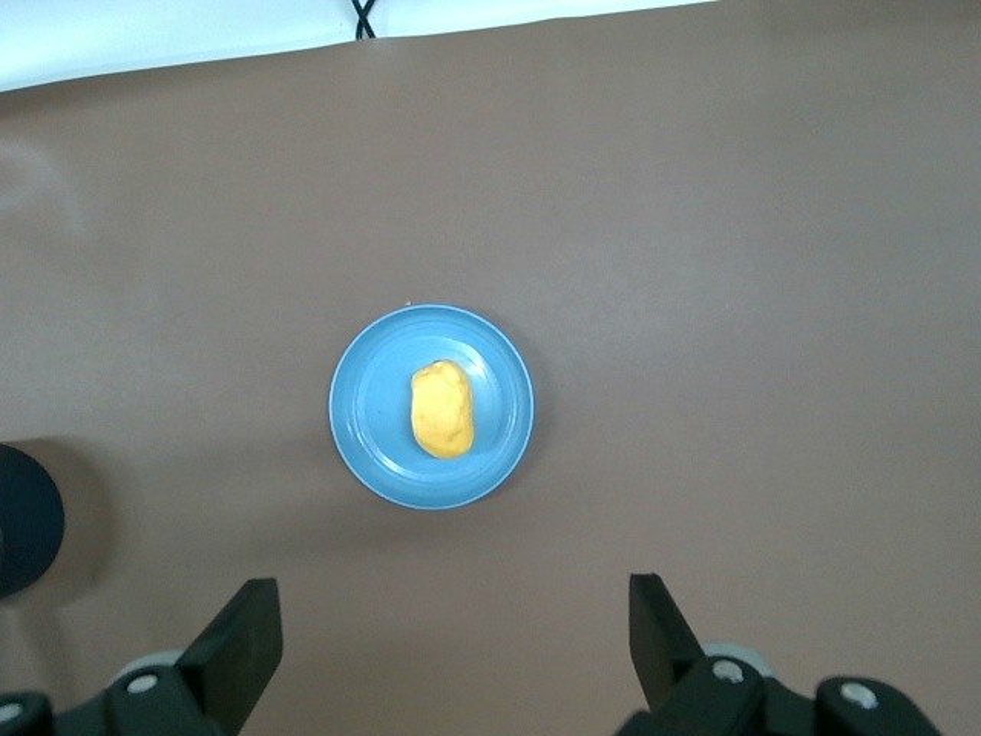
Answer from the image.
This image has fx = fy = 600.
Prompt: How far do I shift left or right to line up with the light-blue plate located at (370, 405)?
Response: left by 10.8cm

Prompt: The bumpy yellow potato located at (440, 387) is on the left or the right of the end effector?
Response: left

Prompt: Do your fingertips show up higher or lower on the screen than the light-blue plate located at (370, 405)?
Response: lower

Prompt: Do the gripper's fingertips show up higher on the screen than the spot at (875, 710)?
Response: yes

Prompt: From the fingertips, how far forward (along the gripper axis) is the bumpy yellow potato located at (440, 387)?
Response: 38.6cm

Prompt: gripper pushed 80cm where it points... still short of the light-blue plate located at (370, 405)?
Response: no

